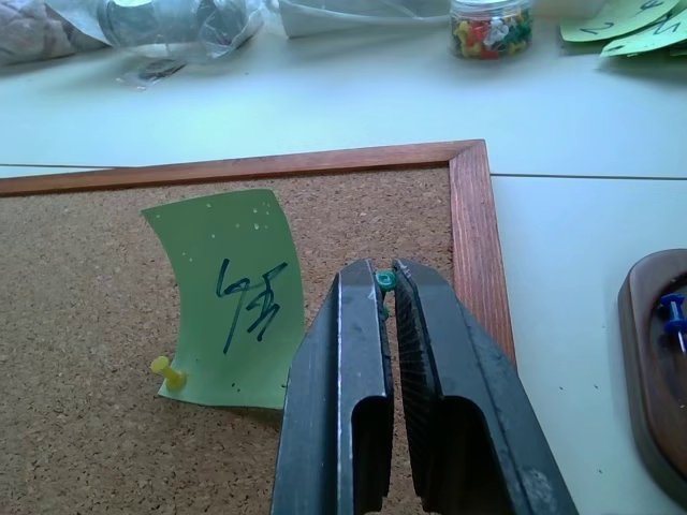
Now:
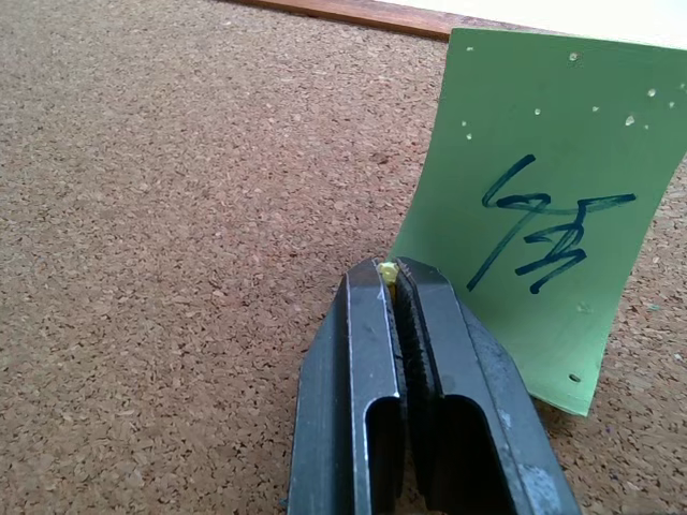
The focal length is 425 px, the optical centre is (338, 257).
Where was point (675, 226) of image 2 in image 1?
hidden
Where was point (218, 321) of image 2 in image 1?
[61, 436]
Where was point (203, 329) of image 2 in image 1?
[50, 446]
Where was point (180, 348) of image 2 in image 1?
[33, 465]
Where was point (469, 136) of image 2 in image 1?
[191, 259]
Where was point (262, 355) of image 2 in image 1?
[92, 448]
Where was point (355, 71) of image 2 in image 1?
hidden
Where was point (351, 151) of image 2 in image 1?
[155, 283]
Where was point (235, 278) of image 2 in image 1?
[73, 401]
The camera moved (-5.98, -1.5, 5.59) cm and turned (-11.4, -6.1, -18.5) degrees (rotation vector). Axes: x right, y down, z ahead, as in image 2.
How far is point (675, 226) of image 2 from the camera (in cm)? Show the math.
Match in image 1: hidden, so can't triangulate
Depth by eye ≈ 11.3 cm
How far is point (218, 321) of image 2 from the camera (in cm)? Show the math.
Match in image 1: (61, 436)
Lens distortion: small
Without the rotation = (61, 436) rotated by (11.4, 6.1, 18.5) degrees = (106, 258)
Parallax in x = 106 - 218 = -112 px
Pixels from centre = 106 - 338 = -232 px
Depth = (focal length · move right - pixels from centre · move ahead) / parallax = (425 · (-5.98) - (-232) · 5.59) / (-112) = (-2541.5 - (-1296.88)) / (-112) = -1244.62 / (-112) = 11.1 cm
